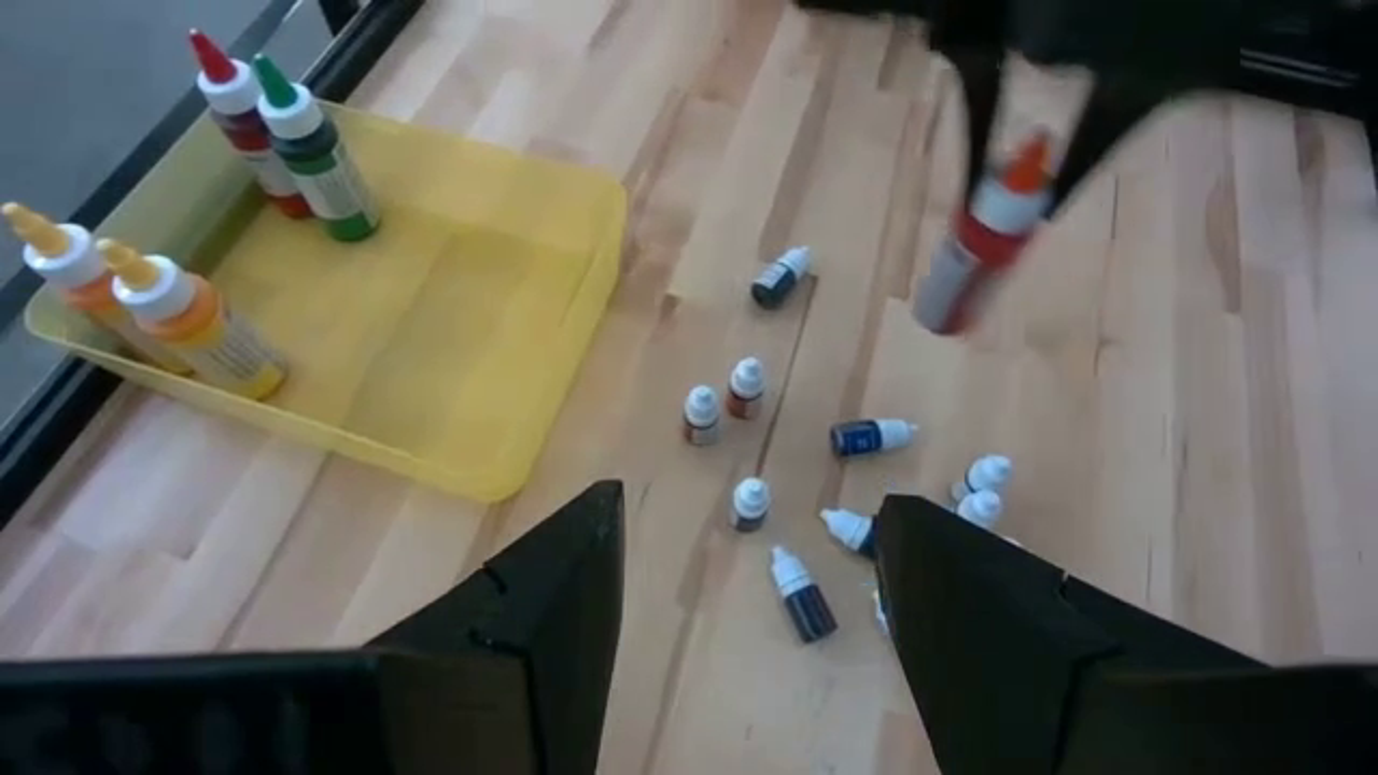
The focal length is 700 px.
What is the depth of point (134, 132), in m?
1.631
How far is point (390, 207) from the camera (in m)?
0.454
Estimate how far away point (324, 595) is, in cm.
34.5
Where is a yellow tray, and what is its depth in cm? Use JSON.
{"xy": [427, 321], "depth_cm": 41.8}
